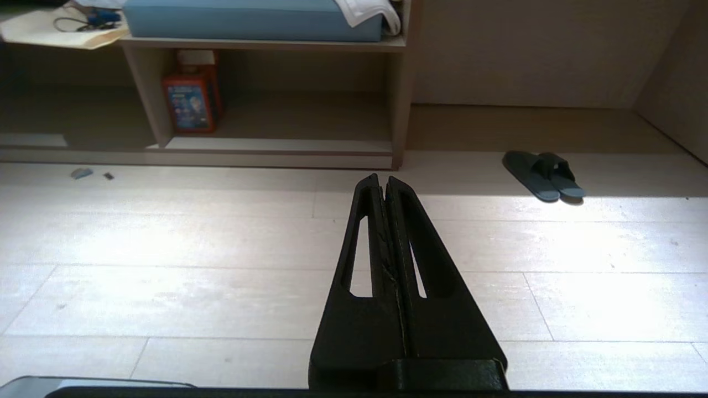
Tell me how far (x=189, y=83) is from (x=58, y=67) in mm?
797

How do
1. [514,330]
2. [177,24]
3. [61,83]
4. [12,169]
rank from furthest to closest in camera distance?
[61,83] → [12,169] → [177,24] → [514,330]

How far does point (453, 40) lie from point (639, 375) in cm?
128.8

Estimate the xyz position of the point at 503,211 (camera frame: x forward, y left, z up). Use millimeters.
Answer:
(1116, -457, -39)

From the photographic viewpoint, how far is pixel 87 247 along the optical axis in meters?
0.945

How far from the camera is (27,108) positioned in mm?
1358

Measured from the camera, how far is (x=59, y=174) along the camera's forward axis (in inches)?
46.41

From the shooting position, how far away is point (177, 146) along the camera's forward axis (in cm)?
120.7

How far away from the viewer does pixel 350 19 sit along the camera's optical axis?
3.163 ft

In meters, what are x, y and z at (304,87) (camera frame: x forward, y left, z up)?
(1.567, 0.229, 0.493)

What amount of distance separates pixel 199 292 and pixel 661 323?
1.099 m

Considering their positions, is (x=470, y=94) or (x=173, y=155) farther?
(x=470, y=94)

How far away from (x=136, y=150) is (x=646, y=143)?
6.364 ft

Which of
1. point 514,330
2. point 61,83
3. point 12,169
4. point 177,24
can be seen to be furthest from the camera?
point 61,83

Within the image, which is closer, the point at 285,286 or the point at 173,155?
the point at 285,286

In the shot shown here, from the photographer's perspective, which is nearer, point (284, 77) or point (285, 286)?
point (285, 286)

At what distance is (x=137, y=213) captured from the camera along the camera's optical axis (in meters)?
1.052

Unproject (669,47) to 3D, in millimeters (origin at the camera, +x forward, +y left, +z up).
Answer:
(1483, -1307, 634)

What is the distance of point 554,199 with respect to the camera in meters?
1.160

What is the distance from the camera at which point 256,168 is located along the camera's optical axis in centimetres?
124.5

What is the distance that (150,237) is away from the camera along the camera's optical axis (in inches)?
38.76

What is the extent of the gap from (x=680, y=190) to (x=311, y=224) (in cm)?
125.9

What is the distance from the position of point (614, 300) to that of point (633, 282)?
3.88 inches
